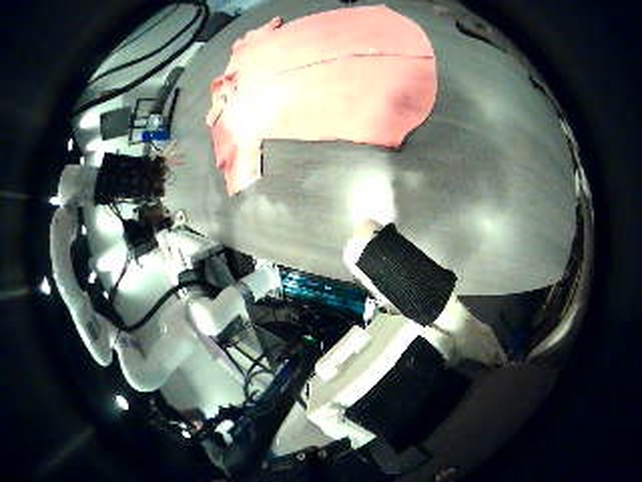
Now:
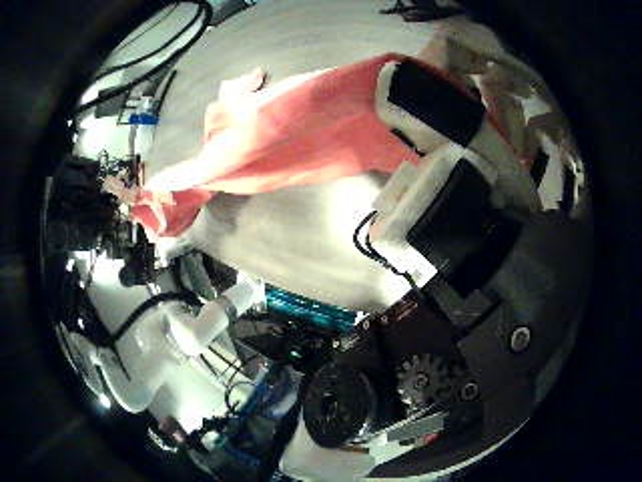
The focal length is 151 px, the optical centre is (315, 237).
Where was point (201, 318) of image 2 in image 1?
[219, 300]
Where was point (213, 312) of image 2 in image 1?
[231, 295]
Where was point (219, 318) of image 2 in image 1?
[236, 300]
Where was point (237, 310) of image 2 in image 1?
[254, 294]
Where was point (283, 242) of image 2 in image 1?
[288, 222]
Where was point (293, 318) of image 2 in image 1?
[307, 302]
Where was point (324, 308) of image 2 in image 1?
[336, 290]
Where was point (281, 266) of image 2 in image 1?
[289, 245]
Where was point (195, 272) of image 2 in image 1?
[219, 272]
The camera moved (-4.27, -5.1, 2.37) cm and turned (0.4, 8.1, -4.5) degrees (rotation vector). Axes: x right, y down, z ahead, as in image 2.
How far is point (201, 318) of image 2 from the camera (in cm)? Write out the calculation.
In image 1: (219, 300)
Lens distortion: too large to triangulate
Depth ≈ 32.0 cm
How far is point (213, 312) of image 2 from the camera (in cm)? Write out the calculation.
In image 1: (231, 295)
Lens distortion: too large to triangulate
Depth ≈ 35.1 cm
